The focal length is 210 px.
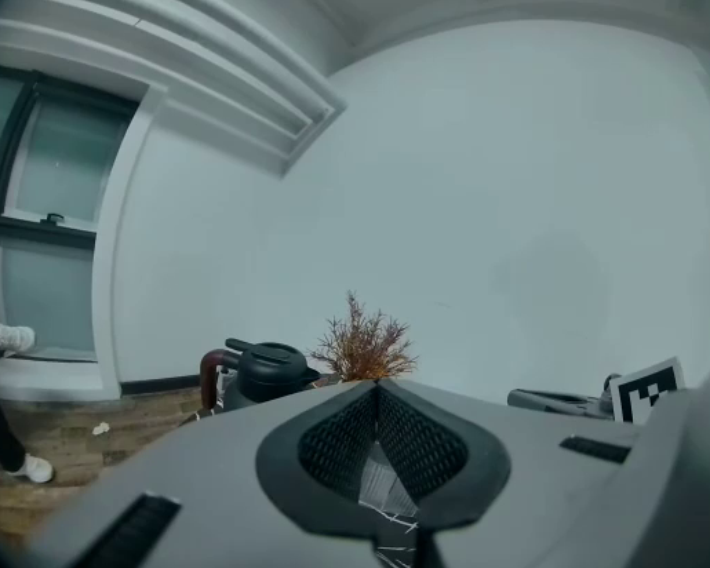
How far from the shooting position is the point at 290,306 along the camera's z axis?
118.6cm

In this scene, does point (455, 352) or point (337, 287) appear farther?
point (337, 287)

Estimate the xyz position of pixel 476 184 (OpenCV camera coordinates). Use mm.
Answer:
(408, -341, 592)

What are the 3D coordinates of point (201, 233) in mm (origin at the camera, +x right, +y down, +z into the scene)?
(-950, -299, 1131)

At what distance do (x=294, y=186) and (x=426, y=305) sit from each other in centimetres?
112.8

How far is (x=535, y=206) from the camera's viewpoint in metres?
0.472

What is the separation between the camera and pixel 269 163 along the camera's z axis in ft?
4.302

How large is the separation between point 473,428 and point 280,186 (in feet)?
5.392

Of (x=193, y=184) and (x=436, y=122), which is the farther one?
(x=193, y=184)

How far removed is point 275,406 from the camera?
3.30 inches

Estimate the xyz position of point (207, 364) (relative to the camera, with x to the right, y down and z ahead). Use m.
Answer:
(-0.220, 0.120, 0.271)

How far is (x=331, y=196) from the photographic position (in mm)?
1031

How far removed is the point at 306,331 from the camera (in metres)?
1.079

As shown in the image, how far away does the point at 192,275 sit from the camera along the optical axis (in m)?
1.146

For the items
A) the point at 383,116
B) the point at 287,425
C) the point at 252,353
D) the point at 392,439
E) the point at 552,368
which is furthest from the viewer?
the point at 383,116

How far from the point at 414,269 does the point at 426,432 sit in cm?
68.9

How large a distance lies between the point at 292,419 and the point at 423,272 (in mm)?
689

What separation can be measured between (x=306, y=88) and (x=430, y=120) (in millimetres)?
793

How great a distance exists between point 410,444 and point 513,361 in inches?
24.77

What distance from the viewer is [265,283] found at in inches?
54.72

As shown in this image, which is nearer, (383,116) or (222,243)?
(383,116)

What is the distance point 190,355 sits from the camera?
1.214m

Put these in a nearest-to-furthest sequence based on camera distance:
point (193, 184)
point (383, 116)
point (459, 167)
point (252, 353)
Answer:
1. point (252, 353)
2. point (459, 167)
3. point (383, 116)
4. point (193, 184)
